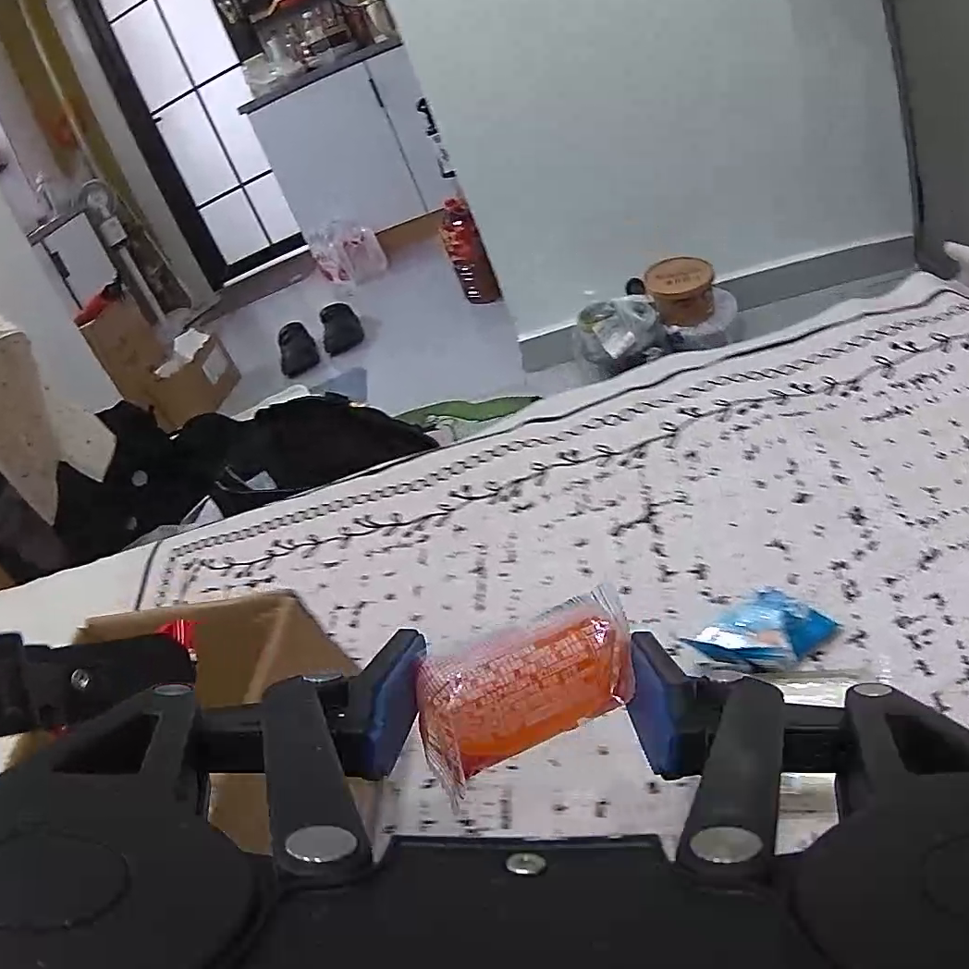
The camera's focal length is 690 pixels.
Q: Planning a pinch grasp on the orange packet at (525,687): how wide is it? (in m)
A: 0.022 meters
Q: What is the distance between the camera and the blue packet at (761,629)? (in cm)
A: 26.1 centimeters
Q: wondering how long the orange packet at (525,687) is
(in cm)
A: 4.3 centimeters
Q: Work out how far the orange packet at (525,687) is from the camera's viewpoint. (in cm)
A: 11.8 centimeters
